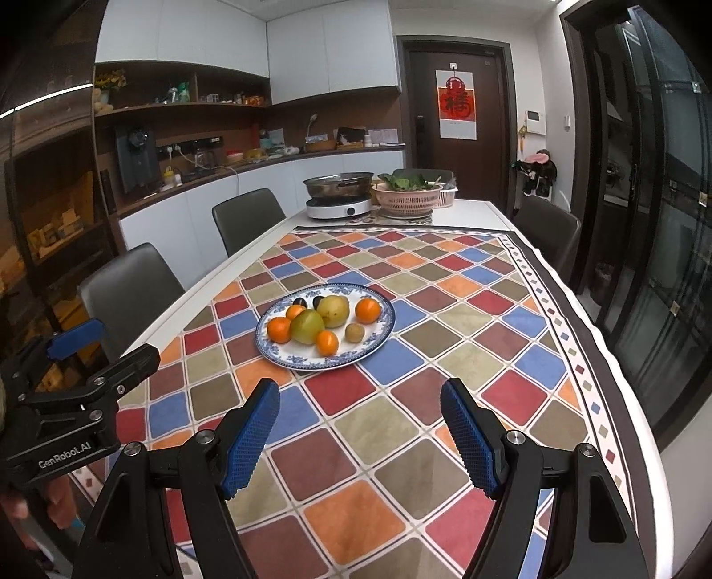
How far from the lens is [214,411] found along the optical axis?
291mm

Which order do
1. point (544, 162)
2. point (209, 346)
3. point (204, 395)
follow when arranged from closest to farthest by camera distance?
1. point (204, 395)
2. point (209, 346)
3. point (544, 162)

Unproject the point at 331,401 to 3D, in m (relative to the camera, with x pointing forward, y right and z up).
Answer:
(0.303, -0.033, -0.109)

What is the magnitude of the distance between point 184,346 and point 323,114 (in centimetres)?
225.4

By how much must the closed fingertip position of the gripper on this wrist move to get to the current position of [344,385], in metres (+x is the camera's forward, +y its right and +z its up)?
(0.192, -0.020, -0.058)

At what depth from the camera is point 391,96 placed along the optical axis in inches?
67.90

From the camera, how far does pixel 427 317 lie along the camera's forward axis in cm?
42.2

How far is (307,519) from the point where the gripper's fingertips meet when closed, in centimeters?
16.8

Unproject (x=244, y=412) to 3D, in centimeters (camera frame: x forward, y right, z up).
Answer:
(8.8, -4.2, -3.8)

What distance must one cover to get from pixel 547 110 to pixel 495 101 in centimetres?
47.9

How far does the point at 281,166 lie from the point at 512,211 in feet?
6.314

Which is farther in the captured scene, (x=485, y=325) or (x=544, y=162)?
(x=544, y=162)

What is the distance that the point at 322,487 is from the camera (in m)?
0.214

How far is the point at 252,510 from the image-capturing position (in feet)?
0.623

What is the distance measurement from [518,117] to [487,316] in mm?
2238

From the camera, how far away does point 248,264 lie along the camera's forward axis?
0.677m

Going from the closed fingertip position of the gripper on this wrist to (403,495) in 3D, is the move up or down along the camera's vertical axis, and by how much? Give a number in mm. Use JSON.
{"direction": "down", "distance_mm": 132}

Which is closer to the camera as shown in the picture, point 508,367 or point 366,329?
point 508,367

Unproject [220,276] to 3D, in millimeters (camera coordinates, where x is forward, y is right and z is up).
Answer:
(630, -354, 78)

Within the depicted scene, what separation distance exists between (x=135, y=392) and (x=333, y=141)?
2201 millimetres

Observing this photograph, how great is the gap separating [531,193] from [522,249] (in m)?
1.563

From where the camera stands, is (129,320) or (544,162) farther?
(544,162)

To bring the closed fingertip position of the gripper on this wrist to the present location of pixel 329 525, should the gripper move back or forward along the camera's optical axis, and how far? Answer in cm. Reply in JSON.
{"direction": "forward", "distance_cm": 5.2}

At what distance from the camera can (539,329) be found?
36.8 cm

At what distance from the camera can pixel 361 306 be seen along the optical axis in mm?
408

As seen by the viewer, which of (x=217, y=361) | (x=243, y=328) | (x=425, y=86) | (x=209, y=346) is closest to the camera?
(x=217, y=361)

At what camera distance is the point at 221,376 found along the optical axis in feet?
1.130
